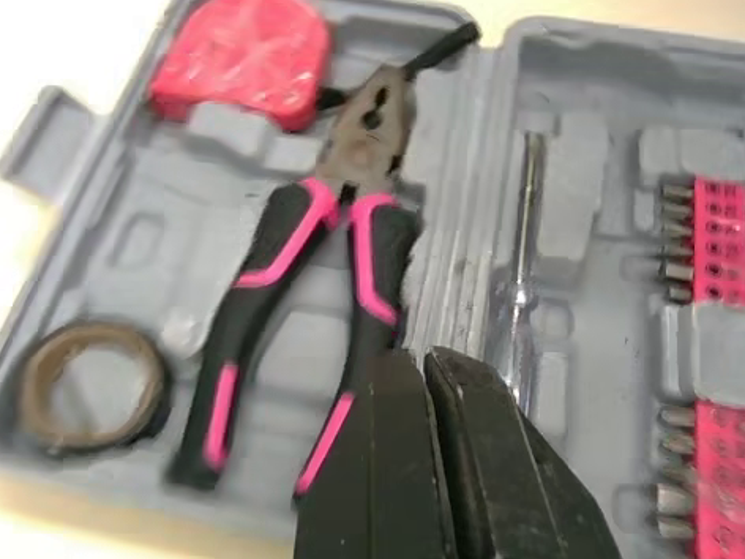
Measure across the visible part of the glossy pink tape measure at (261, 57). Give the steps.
Real size ≈ 5.8 cm
Endpoints: (169, 50), (325, 63)
Size in the image = √((325 − 169)² + (63 − 50)²) = 157 px
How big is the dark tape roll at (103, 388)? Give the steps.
Real size ≈ 4.2 cm
Endpoints: (19, 388), (168, 388)
Size in the image = 168 − 19 = 149 px
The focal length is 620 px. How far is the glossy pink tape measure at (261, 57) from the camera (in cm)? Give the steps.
Depth = focal length × real size / size in the image = 620 × 5.8 / 157 = 22.9 cm
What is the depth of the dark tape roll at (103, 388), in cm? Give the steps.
Depth = focal length × real size / size in the image = 620 × 4.2 / 149 = 17.5 cm
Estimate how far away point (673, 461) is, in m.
0.167
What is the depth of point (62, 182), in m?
0.199
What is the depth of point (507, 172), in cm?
20.1
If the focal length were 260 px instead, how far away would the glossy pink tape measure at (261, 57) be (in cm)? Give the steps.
Depth = focal length × real size / size in the image = 260 × 5.8 / 157 = 9.6 cm
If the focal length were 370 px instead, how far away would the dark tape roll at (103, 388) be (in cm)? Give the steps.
Depth = focal length × real size / size in the image = 370 × 4.2 / 149 = 10.4 cm
